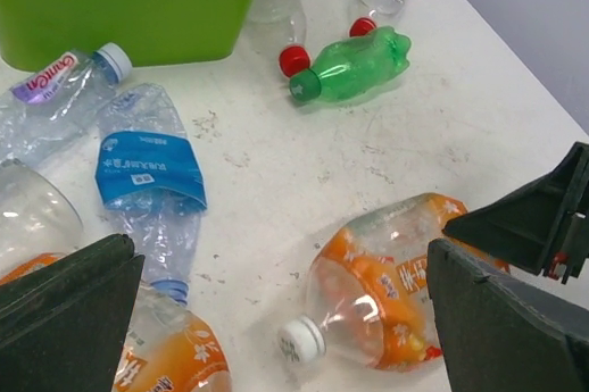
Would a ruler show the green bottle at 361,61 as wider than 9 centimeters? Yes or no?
no

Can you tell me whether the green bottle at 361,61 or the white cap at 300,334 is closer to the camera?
The white cap is in front.

